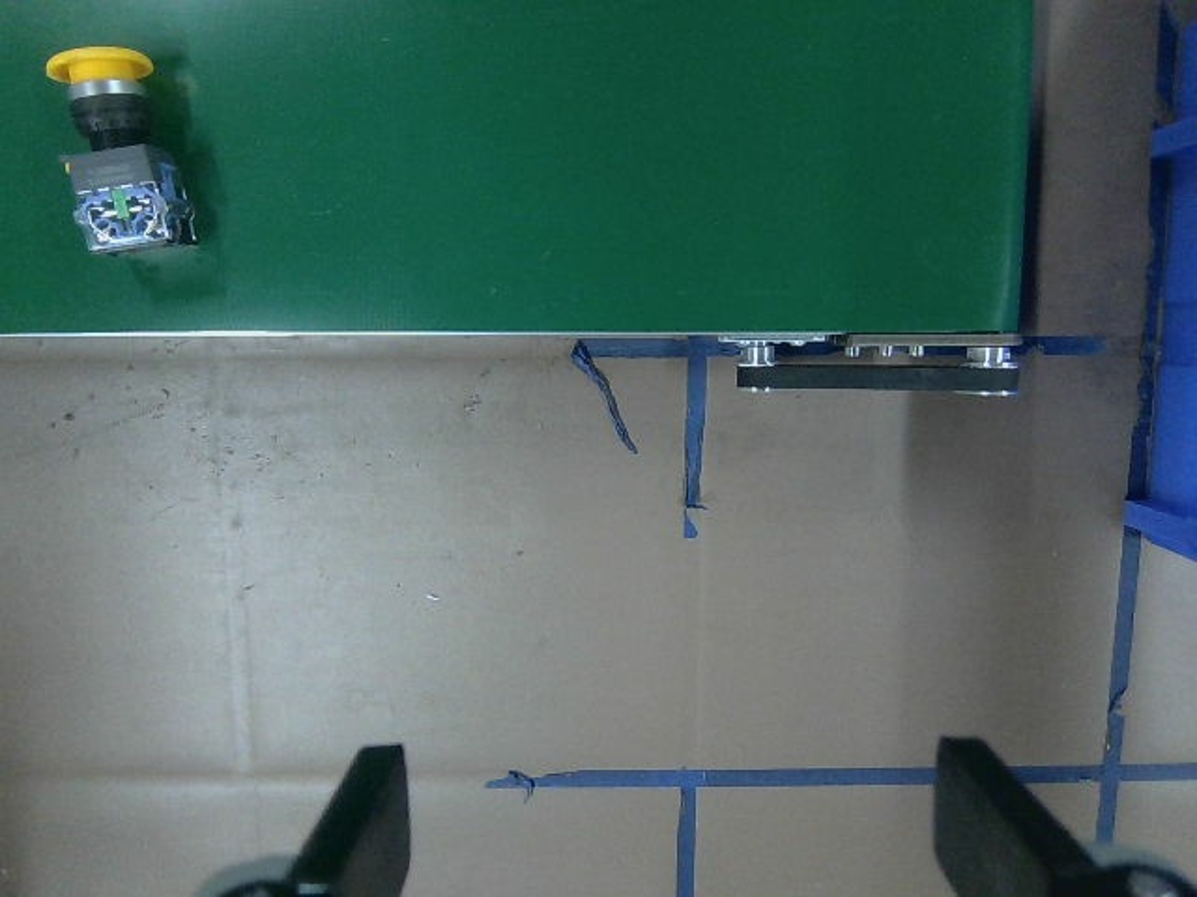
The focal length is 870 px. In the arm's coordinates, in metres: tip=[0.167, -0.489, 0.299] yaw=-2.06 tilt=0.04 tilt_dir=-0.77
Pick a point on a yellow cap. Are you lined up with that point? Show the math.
Yellow cap: pixel (85, 64)
Spot straight below the gripper: (620, 516)
Gap right in the picture ~ -0.217 m
Gap up in the picture ~ 0.206 m
Picture right, in the arm's axes = (cos(yaw), sin(yaw)) = (cos(-2.06), sin(-2.06)) = (-0.470, -0.883)
Picture up, in the arm's axes = (-sin(yaw), cos(yaw)) = (0.883, -0.470)
Move = gap right * picture right + gap up * picture up = -0.217 * (-0.470, -0.883) + 0.206 * (0.883, -0.470) = (0.284, 0.095) m
Goal = tip + move = (0.167, -0.489) + (0.284, 0.095) = (0.451, -0.394) m
Length of the move = sqrt(0.284**2 + 0.095**2) = 0.299 m
Lined up (within 0.02 m)? 0.299 >= 0.02, so no
